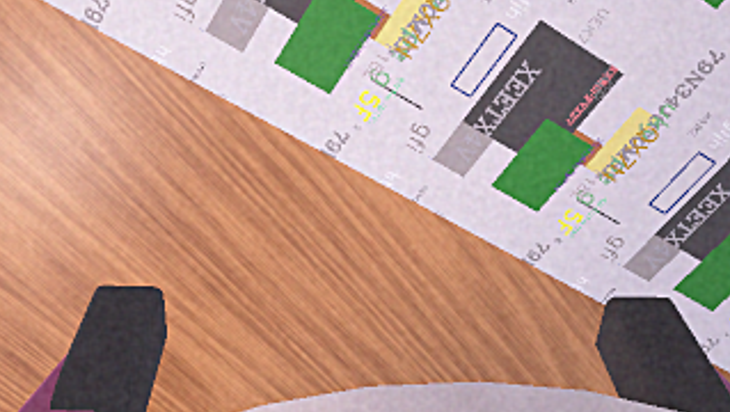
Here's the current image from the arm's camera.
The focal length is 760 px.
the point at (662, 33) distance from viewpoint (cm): 22.8
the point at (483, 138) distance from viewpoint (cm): 24.4
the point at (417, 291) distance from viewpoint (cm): 27.7
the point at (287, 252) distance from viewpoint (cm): 26.5
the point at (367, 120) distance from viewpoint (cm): 23.9
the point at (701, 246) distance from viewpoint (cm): 27.1
